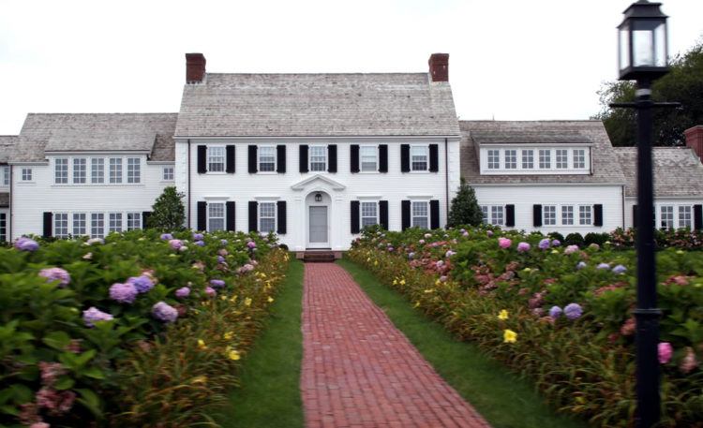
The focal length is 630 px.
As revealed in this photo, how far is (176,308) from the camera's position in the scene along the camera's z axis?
6.29 m

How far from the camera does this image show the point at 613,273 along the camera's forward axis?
7.03m

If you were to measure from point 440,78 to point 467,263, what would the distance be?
21.6 meters

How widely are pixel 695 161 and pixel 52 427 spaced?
1414 inches

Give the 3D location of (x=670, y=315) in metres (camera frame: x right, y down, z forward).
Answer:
(2.65, 0.84, 5.24)

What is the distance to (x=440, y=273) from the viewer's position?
11.9 meters

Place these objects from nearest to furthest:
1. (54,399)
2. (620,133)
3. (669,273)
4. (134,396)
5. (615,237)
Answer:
(54,399) < (134,396) < (669,273) < (615,237) < (620,133)

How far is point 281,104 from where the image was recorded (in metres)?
29.8

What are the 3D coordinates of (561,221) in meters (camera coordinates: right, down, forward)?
(9.84, 0.35, 29.56)

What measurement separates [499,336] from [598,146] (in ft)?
90.0

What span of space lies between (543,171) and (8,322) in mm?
28761

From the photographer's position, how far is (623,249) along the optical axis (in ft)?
81.9

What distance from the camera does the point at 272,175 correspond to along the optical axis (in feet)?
92.6

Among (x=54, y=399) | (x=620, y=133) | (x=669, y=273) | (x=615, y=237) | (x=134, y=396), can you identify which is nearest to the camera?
(x=54, y=399)

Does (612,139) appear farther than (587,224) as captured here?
Yes

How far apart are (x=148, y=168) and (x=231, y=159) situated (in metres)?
4.43

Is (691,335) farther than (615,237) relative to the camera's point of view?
No

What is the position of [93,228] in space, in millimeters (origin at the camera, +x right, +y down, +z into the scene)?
(-11939, 650, 29219)

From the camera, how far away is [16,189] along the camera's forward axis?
2916cm

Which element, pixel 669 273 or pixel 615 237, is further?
pixel 615 237

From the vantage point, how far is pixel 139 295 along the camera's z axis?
17.6 feet

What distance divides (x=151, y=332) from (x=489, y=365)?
3613mm

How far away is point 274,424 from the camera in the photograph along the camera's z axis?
17.1 ft
